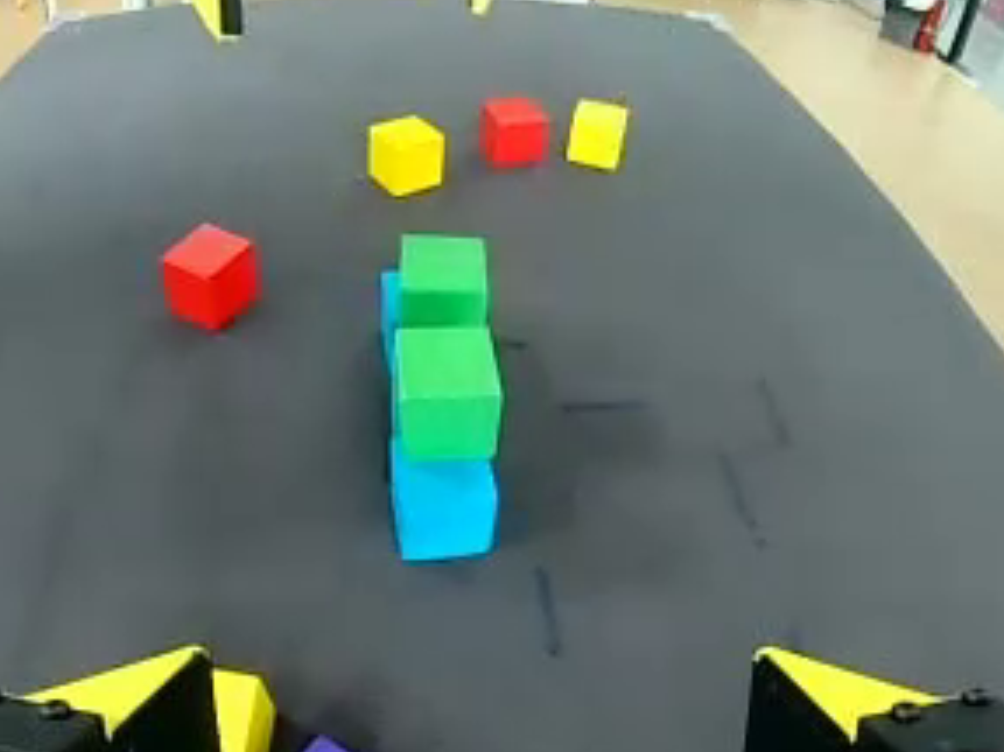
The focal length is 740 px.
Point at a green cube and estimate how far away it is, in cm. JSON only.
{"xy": [442, 365], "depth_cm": 21.8}
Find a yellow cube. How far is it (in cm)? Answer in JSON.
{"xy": [404, 145], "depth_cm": 36.7}
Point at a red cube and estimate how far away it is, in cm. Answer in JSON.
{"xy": [211, 271], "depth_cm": 28.3}
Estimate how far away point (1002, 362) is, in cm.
35.6
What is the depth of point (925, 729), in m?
0.07
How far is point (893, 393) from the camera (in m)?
0.32
